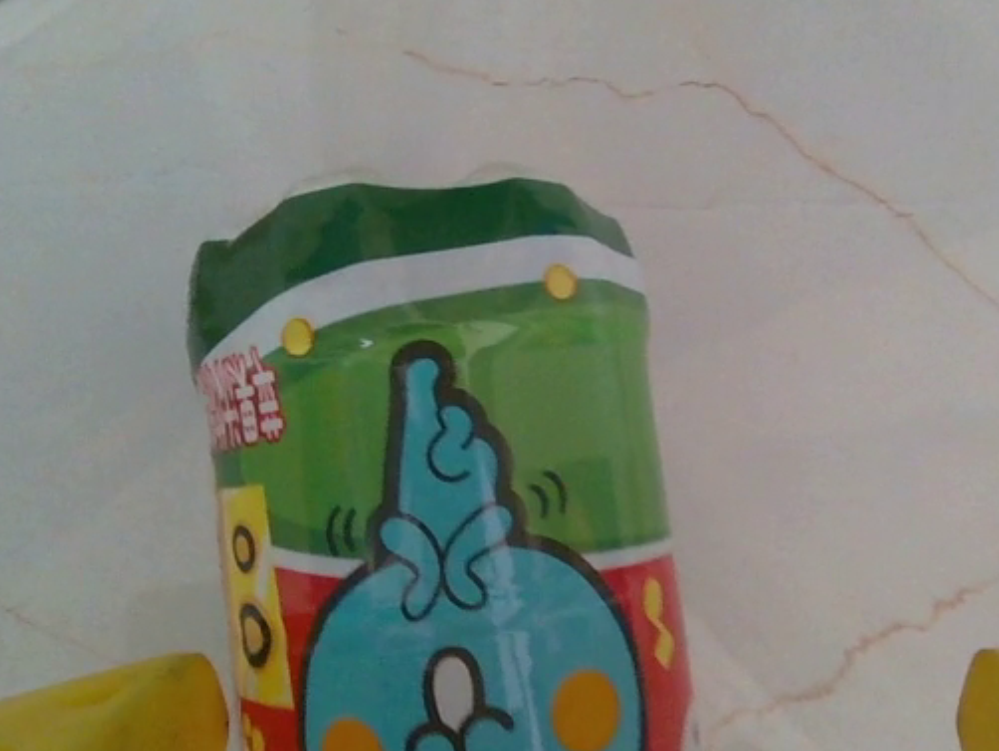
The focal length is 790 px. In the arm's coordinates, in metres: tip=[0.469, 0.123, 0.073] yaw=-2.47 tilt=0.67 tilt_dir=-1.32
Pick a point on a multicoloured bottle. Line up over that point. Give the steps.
Multicoloured bottle: at (458, 582)
Where the gripper would land: (591, 692)
Gap right in the picture ≈ -0.017 m
Gap up in the picture ≈ 0.014 m
Picture right, in the arm's axes = (cos(yaw), sin(yaw)) = (cos(-2.47), sin(-2.47)) = (-0.783, -0.622)
Picture up, in the arm's axes = (-sin(yaw), cos(yaw)) = (0.622, -0.783)
Move = gap right · picture right + gap up · picture up = -0.017 · (-0.783, -0.622) + 0.014 · (0.622, -0.783) = (0.022, 0.000) m
Target = tip + move = (0.469, 0.123) + (0.022, 0.000) = (0.491, 0.123) m
Distance to move = √(0.022² + 0.000²) = 0.022 m
Already lined up (within 0.02 m)? 0.022 ≥ 0.02, so no
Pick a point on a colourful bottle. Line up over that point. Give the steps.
Colourful bottle: at (448, 522)
Where the gripper would land: (591, 692)
Gap right in the picture ≈ -0.019 m
Gap up in the picture ≈ 0.020 m
Picture right, in the arm's axes = (cos(yaw), sin(yaw)) = (cos(-2.47), sin(-2.47)) = (-0.783, -0.622)
Picture up, in the arm's axes = (-sin(yaw), cos(yaw)) = (0.622, -0.783)
Move = gap right · picture right + gap up · picture up = -0.019 · (-0.783, -0.622) + 0.020 · (0.622, -0.783) = (0.027, -0.004) m
Target = tip + move = (0.469, 0.123) + (0.027, -0.004) = (0.496, 0.119) m
Distance to move = √(0.027² + (-0.004)²) = 0.027 m
Already lined up (within 0.02 m)? 0.027 ≥ 0.02, so no
